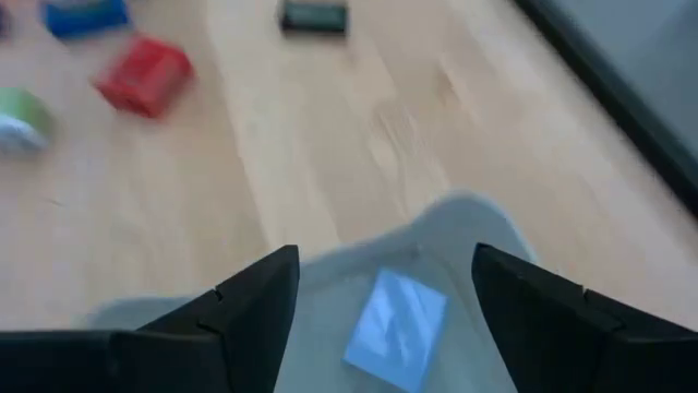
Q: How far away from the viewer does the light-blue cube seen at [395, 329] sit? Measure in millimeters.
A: ~188 millimeters.
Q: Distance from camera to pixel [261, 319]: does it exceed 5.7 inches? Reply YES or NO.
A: NO.
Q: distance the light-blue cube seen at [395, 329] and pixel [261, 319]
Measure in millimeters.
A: ~128 millimeters.
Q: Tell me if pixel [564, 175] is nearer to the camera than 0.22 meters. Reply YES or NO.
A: NO.
